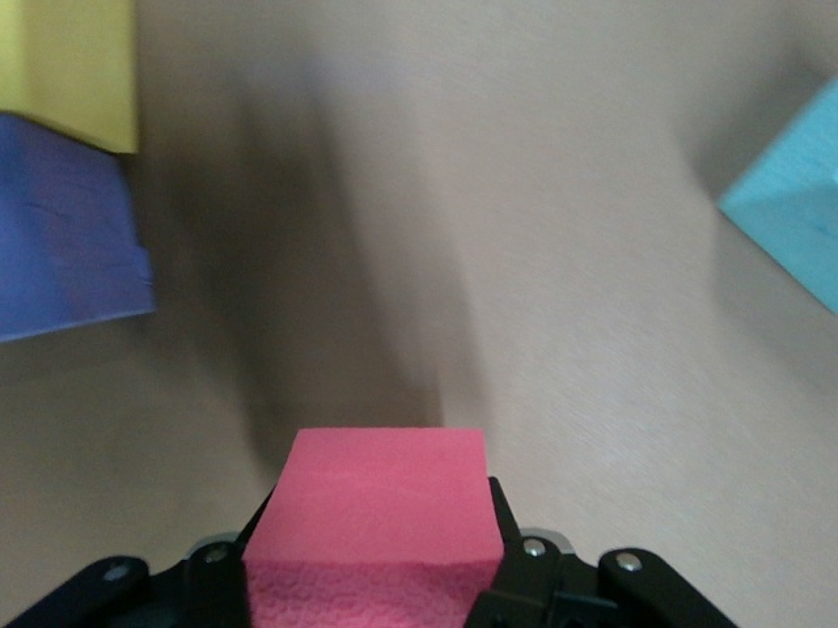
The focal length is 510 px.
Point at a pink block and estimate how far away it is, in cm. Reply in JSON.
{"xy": [376, 535], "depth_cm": 10.9}
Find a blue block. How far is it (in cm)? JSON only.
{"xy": [73, 264], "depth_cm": 15.2}
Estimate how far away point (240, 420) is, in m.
0.203
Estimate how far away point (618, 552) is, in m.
0.110
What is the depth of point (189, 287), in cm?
20.0
